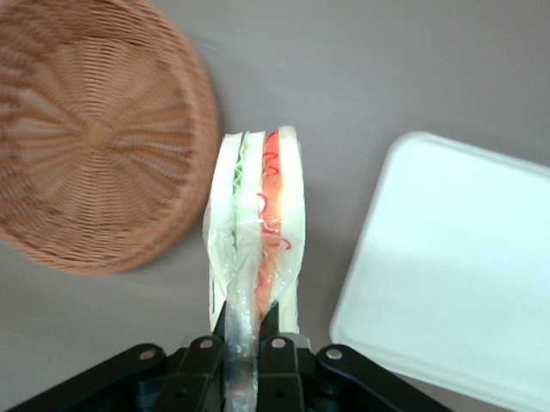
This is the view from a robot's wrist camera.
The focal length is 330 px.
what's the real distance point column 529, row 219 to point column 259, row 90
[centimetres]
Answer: 32.7 centimetres
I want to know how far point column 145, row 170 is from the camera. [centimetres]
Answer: 37.7 centimetres
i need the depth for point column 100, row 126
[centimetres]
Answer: 37.7 centimetres
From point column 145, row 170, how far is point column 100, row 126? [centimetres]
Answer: 7.2 centimetres
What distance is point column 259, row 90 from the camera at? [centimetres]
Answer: 37.0 centimetres
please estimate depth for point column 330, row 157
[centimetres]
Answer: 37.3 centimetres
